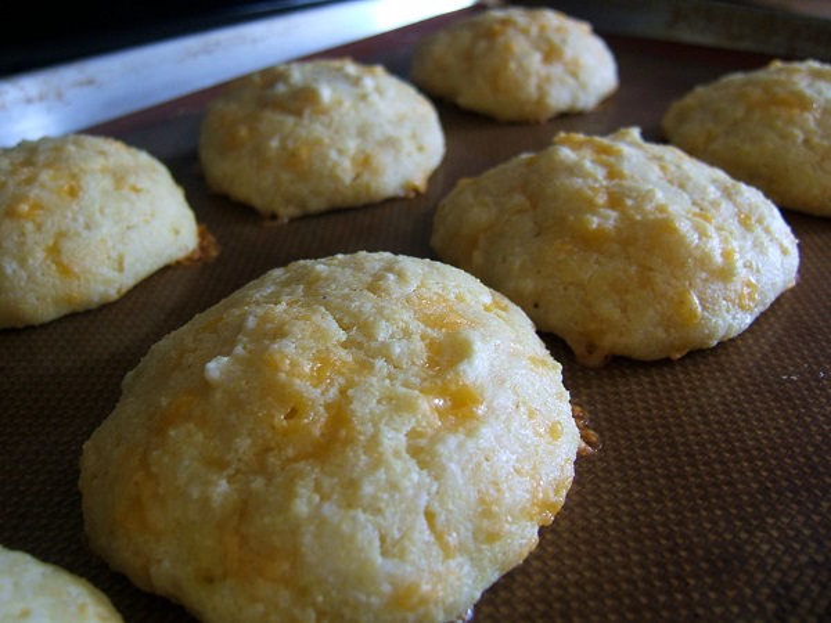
How far is the cheddar biscuit near column 619, row 244 from me, looking through this camera?
248 millimeters, roughly.

length the cheddar biscuit near column 619, row 244 please
close to 72 millimeters

